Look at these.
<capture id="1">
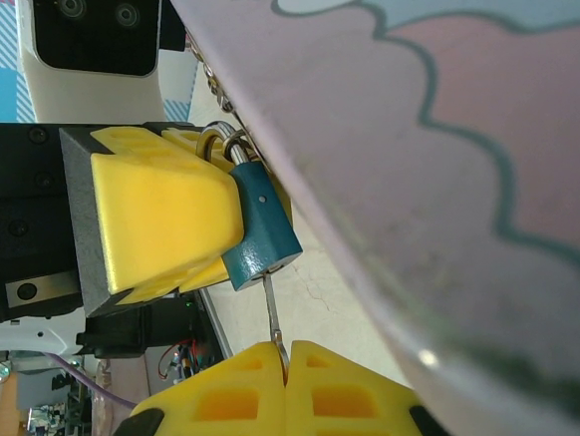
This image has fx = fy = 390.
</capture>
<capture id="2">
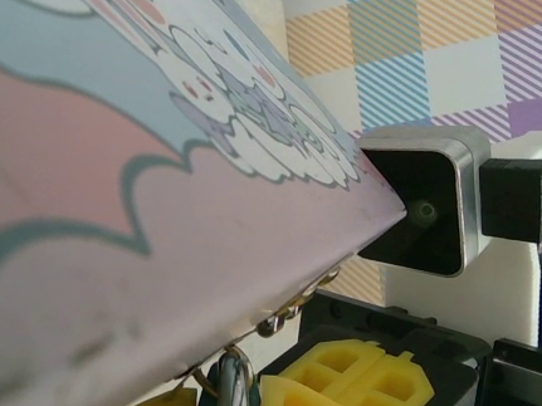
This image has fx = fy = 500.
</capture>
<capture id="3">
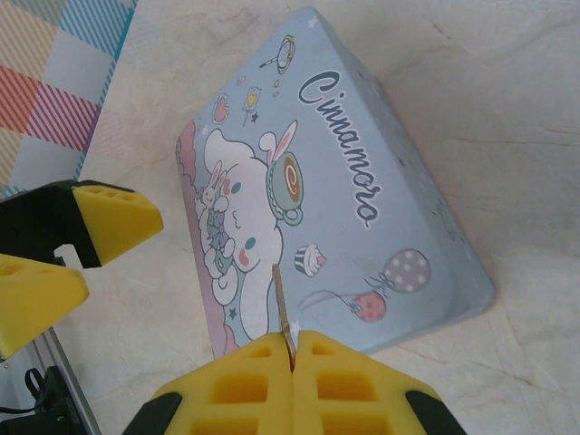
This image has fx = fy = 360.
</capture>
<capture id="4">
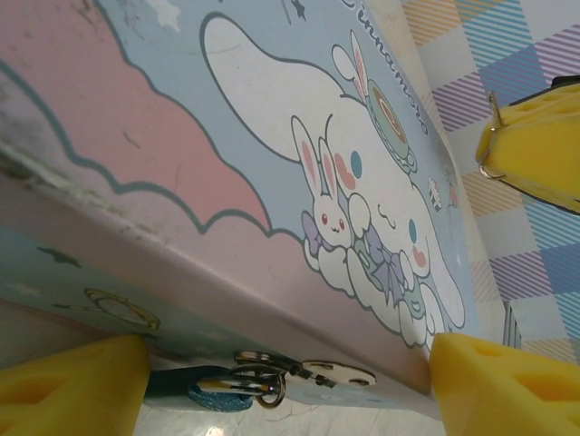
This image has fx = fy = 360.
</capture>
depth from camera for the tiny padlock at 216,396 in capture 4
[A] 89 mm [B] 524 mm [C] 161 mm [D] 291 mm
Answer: [A] 89 mm
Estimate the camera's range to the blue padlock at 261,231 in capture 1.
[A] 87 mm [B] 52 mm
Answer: [A] 87 mm
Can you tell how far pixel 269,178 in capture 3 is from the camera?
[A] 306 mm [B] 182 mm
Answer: [B] 182 mm
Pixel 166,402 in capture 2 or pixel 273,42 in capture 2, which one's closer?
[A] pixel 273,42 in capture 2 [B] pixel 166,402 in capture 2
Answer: [B] pixel 166,402 in capture 2
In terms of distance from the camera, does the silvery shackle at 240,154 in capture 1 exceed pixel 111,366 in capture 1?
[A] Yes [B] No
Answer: [B] No
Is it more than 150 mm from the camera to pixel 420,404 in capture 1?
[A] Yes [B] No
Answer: [B] No
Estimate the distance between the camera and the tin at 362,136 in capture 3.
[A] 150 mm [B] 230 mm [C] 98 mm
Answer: [A] 150 mm
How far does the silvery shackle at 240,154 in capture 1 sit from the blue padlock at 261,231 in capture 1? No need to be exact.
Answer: 20 mm.
